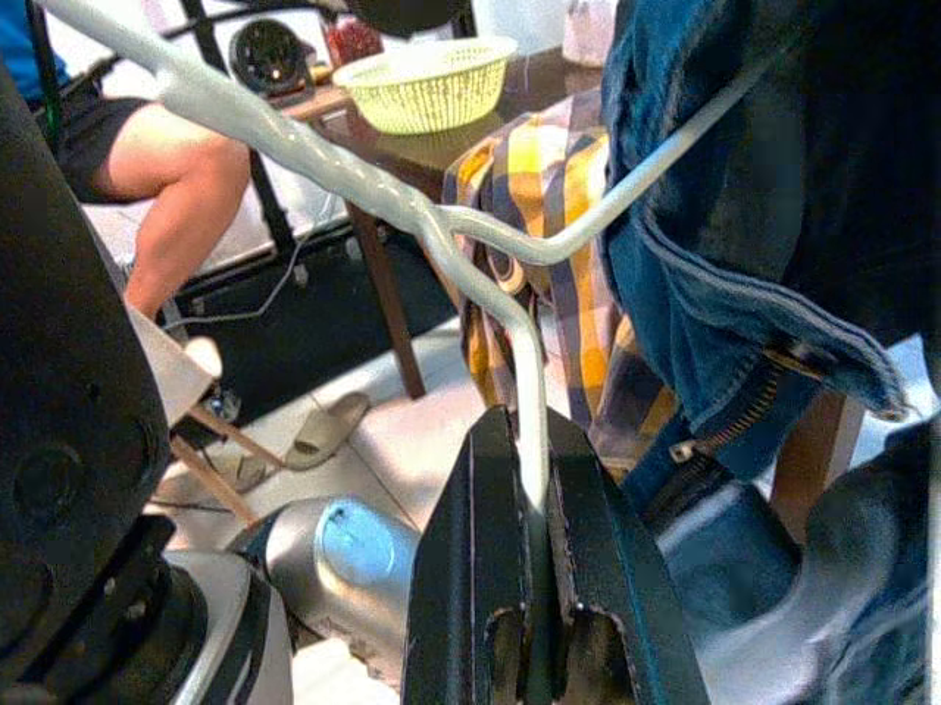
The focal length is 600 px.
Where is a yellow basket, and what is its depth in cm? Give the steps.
Location: (433, 87)
Edge pixels: (353, 99), (503, 76)
Size in pixels = √((503 − 353)² + (99 − 76)²) = 152 px
Physical size ≈ 22.7 cm
Distance from the camera = focal length × physical size ÷ size in pixels = 600 × 22.7 ÷ 152 = 89.6 cm
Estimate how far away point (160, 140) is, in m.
0.92
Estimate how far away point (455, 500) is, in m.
0.08
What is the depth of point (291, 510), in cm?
39.2
